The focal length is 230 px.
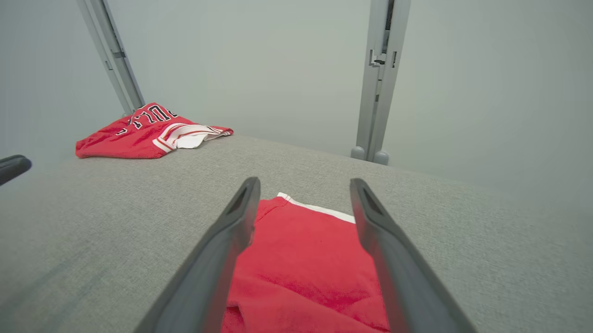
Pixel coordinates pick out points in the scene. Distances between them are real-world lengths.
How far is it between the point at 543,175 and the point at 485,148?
143 mm

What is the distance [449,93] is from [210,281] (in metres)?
0.619

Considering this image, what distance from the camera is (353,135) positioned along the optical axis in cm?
67.3

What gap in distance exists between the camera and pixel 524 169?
1.703 ft

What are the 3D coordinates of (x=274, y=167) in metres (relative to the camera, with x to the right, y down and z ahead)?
(-0.036, 0.004, 0.369)

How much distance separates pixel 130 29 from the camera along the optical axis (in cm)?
84.9

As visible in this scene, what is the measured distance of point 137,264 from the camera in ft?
0.762

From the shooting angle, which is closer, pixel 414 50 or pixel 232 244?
pixel 232 244

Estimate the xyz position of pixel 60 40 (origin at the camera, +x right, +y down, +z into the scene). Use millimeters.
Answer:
(-818, -436, 743)

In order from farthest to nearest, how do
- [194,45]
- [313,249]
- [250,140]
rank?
1. [194,45]
2. [250,140]
3. [313,249]

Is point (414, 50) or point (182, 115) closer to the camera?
point (414, 50)

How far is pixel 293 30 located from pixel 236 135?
321 millimetres

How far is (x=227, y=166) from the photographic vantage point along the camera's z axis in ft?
1.228

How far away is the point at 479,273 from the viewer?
0.678 ft

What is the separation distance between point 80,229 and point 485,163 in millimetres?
794

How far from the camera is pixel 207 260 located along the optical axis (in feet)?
0.216

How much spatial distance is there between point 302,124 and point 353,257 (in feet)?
1.924

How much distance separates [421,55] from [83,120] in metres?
1.166

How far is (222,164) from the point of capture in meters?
0.380

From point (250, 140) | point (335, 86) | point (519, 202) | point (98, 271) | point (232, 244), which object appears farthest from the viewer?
point (335, 86)

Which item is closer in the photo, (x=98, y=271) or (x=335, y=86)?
(x=98, y=271)

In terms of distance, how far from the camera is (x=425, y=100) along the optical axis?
0.545m

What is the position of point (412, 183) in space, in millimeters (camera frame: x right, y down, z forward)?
(168, 27, 330)
